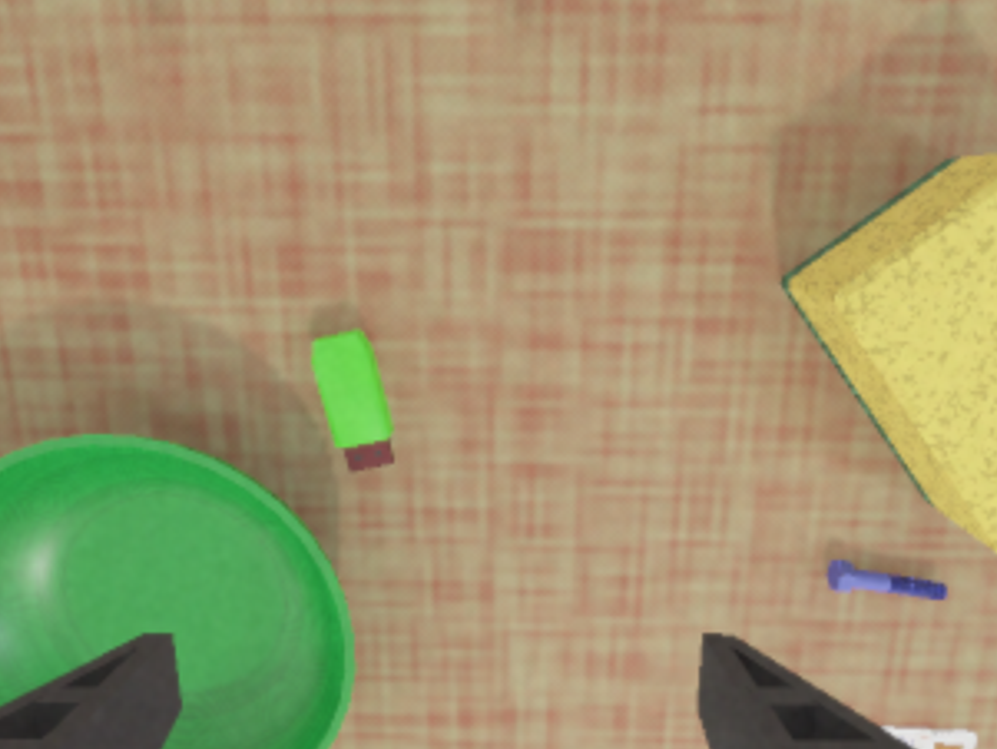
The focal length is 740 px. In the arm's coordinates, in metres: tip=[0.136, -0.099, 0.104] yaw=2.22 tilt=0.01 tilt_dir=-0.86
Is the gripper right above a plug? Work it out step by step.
Plug: pixel (352, 399)
Where the gripper would land: (474, 440)
Gap right in the image ≈ -0.035 m
Gap up in the image ≈ 0.017 m
Image right, in the arm's axes = (cos(yaw), sin(yaw)) = (cos(2.22), sin(2.22)) = (-0.605, 0.797)
Image up, in the arm's axes = (-sin(yaw), cos(yaw)) = (-0.797, -0.605)
Move = gap right × image right + gap up × image up = -0.035 × (-0.605, 0.797) + 0.017 × (-0.797, -0.605) = (0.008, -0.038) m
Goal = tip + move = (0.136, -0.099) + (0.008, -0.038) = (0.144, -0.137) m
Distance to move = √(0.008² + (-0.038)²) = 0.039 m
Lined up (within 0.02 m)? 0.039 ≥ 0.02, so no
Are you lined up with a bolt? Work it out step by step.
Bolt: pixel (882, 581)
Where the gripper would land: (474, 440)
Gap right in the image ≈ 0.130 m
Gap up in the image ≈ -0.044 m
Image right, in the arm's axes = (cos(yaw), sin(yaw)) = (cos(2.22), sin(2.22)) = (-0.605, 0.797)
Image up, in the arm's axes = (-sin(yaw), cos(yaw)) = (-0.797, -0.605)
Move = gap right × image right + gap up × image up = 0.130 × (-0.605, 0.797) + (-0.044) × (-0.797, -0.605) = (-0.044, 0.130) m
Goal = tip + move = (0.136, -0.099) + (-0.044, 0.130) = (0.092, 0.031) m
Distance to move = √((-0.044)² + 0.130²) = 0.137 m
Lined up (within 0.02 m)? 0.137 ≥ 0.02, so no
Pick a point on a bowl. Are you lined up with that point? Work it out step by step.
Bowl: pixel (120, 571)
Where the gripper would land: (474, 440)
Gap right in the image ≈ -0.116 m
Gap up in the image ≈ -0.044 m
Image right, in the arm's axes = (cos(yaw), sin(yaw)) = (cos(2.22), sin(2.22)) = (-0.605, 0.797)
Image up, in the arm's axes = (-sin(yaw), cos(yaw)) = (-0.797, -0.605)
Move = gap right × image right + gap up × image up = -0.116 × (-0.605, 0.797) + (-0.044) × (-0.797, -0.605) = (0.105, -0.066) m
Goal = tip + move = (0.136, -0.099) + (0.105, -0.066) = (0.241, -0.165) m
Distance to move = √(0.105² + (-0.066)²) = 0.124 m
Lined up (within 0.02 m)? 0.124 ≥ 0.02, so no
